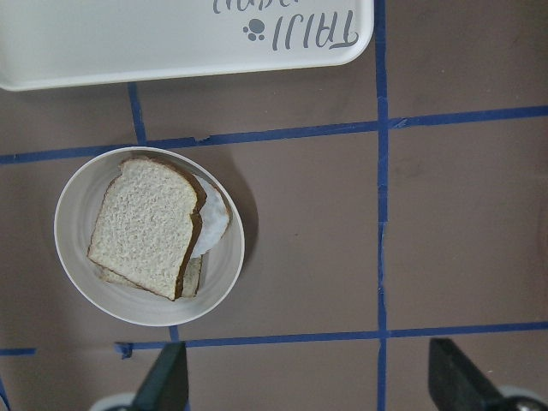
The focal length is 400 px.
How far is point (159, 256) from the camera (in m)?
0.393
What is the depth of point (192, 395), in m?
0.493
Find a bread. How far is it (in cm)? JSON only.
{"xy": [147, 230], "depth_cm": 38.9}
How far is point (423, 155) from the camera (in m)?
0.398
